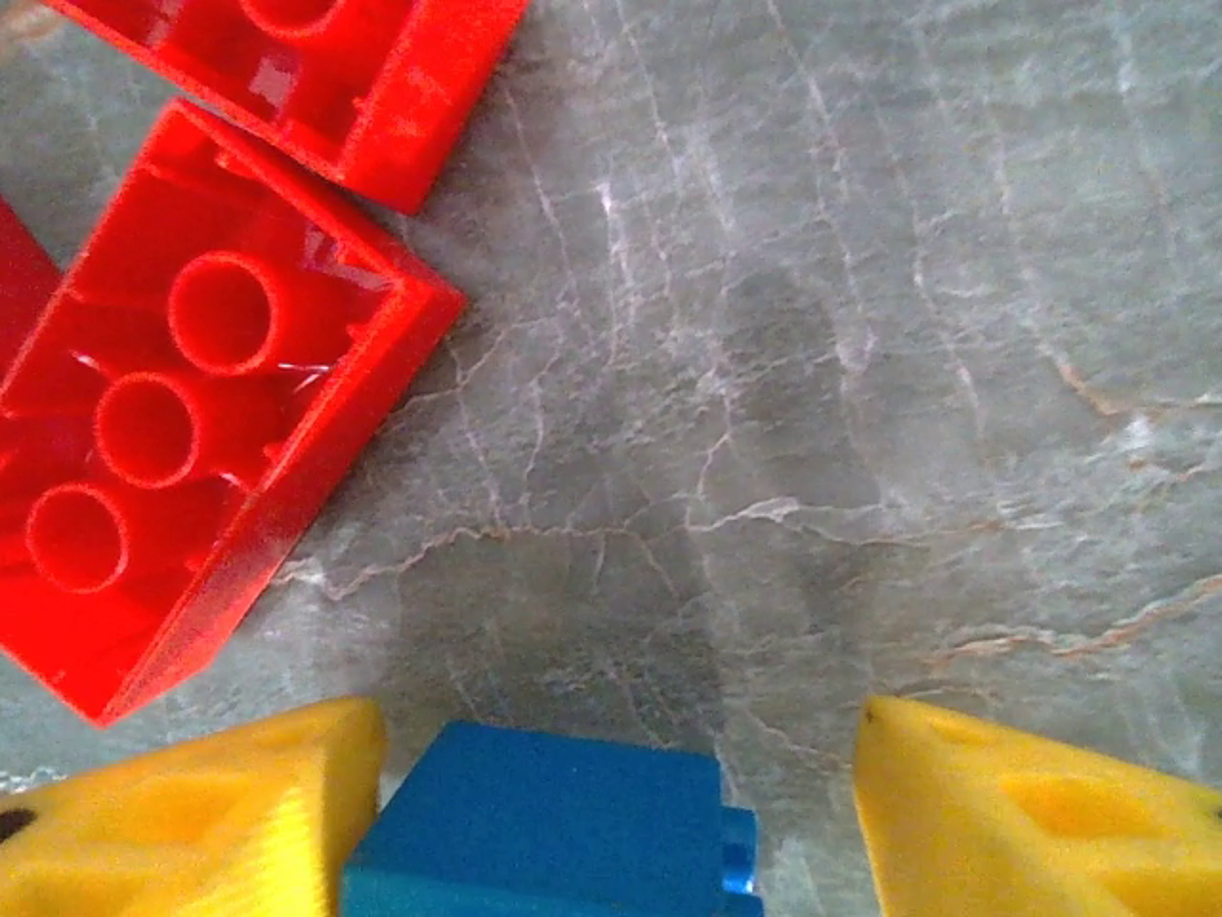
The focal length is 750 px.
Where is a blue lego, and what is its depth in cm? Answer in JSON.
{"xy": [545, 831], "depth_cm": 7.9}
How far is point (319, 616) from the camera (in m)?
0.10
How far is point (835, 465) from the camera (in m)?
0.09
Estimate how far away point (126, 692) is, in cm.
8.8
